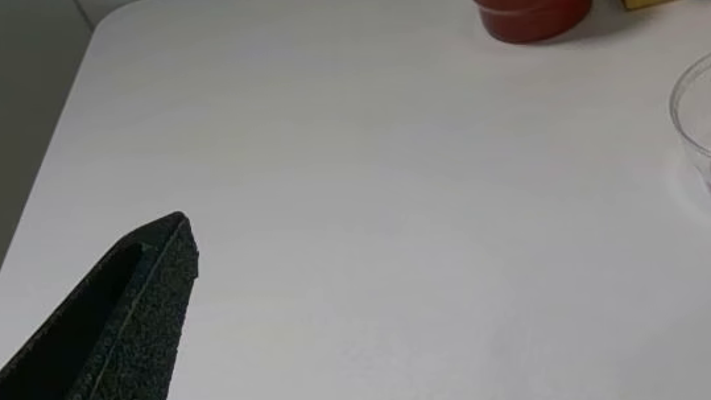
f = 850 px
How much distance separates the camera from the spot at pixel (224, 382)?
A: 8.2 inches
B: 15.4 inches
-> B
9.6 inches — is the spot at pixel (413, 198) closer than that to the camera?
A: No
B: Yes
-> A
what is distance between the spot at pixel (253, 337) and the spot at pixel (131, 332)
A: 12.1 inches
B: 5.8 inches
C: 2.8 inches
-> A
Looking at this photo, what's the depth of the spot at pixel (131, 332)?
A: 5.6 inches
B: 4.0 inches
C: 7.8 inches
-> B
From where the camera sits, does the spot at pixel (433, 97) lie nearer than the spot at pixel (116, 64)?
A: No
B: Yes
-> B
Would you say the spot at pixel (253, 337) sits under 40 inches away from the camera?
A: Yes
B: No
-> A
